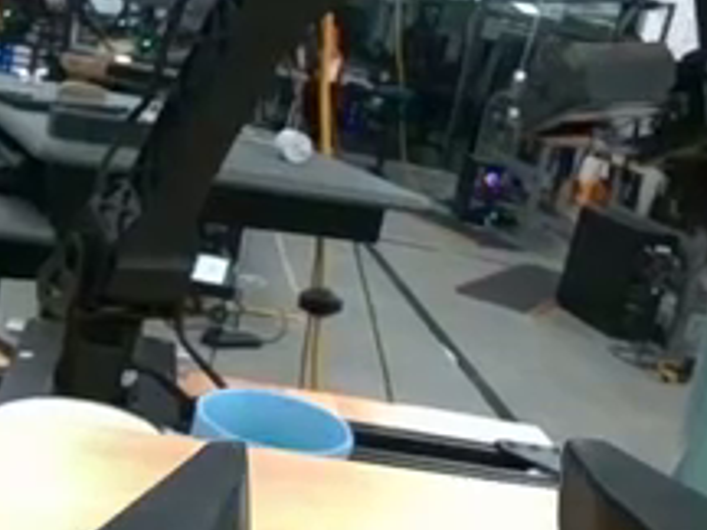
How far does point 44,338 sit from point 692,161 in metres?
0.56

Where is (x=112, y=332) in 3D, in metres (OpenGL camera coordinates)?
(-0.167, -0.047, -0.732)

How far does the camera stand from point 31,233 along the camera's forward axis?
40.18 inches

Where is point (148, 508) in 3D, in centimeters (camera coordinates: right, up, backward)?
(-1.7, -2.0, -8.7)

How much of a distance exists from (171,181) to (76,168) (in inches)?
17.96

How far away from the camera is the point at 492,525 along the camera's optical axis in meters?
0.40

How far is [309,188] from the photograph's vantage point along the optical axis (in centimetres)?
120.8

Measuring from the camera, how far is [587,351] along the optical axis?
4.30 m

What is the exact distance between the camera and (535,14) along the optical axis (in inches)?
201.36

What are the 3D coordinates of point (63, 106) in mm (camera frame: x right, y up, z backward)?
(-325, 177, -1184)

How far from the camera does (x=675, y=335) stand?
4570 millimetres

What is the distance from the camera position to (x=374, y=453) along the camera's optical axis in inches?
31.56

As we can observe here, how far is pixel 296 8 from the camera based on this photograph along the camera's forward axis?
0.58 meters

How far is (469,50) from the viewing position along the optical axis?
16.776 feet

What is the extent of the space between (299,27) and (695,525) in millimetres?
528
